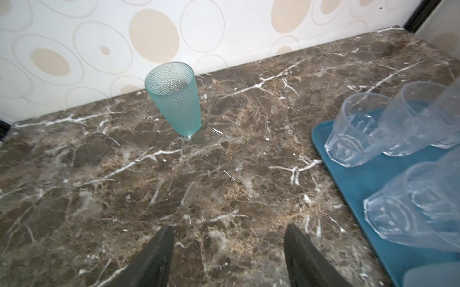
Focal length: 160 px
Would a gripper starting at the left edge of the image have more or less risk of hitting the frosted tumbler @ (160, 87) than one at the right edge?
more
Is nudging the frosted tumbler to the right in the camera frame the way to close the gap between it and the gripper?
yes
